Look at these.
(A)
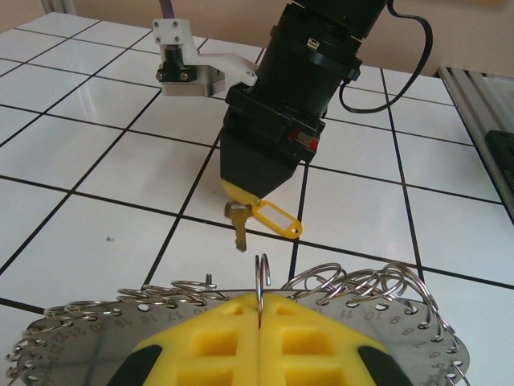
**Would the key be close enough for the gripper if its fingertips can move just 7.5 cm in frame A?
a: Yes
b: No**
b

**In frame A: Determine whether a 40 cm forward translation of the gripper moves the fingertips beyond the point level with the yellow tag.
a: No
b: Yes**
b

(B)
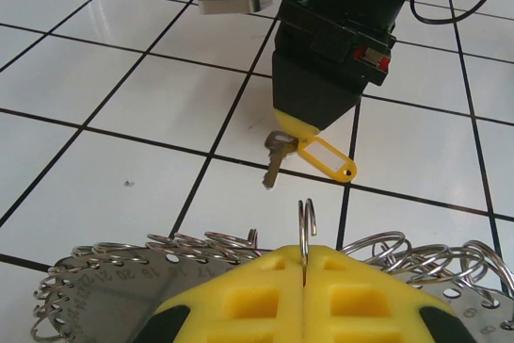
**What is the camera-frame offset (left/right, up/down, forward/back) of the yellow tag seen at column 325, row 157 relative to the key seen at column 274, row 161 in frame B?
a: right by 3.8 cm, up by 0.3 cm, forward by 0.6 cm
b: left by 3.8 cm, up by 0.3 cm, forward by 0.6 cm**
a

